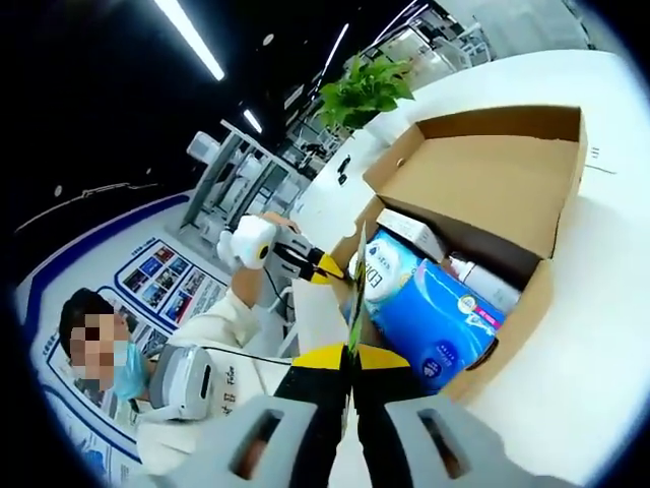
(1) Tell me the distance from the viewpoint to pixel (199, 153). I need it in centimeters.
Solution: It's roughly 192.7 cm from the lens.
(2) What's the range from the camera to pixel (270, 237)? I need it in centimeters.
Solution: That's 29.9 cm.
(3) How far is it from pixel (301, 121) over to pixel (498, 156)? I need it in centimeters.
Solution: That's roughly 620.0 cm.
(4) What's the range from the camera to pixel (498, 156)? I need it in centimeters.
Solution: Approximately 17.7 cm.
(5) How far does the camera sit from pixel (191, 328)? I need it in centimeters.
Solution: About 42.5 cm.
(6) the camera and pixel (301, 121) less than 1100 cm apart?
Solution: yes
